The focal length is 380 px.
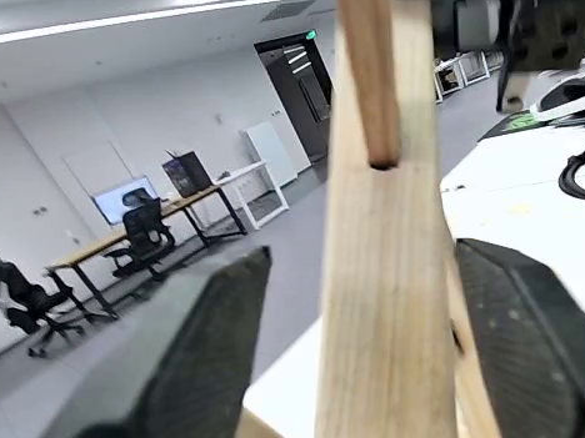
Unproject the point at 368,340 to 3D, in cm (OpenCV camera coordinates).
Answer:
(1.9, 3.0, 9.1)

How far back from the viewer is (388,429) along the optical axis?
0.081 meters

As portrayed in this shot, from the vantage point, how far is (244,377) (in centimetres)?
8.3

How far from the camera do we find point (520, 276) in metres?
0.069

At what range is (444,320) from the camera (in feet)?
0.285

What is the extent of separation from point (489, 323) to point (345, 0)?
0.246 ft

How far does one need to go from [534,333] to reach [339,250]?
0.175 ft

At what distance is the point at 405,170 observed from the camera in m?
0.104

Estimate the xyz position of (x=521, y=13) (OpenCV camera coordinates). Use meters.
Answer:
(0.094, -0.085, 0.149)

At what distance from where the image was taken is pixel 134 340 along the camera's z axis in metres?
0.064

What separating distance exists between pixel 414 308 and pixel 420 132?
0.051 metres

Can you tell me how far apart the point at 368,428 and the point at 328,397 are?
0.45 inches

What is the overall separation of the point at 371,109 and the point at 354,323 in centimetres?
5.4

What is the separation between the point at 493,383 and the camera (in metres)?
0.082

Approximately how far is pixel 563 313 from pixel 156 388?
66mm

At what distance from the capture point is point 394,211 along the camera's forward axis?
0.102 metres

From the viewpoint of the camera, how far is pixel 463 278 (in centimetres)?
9.5

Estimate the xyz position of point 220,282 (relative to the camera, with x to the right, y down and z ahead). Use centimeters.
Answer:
(-1.4, 1.2, 7.4)
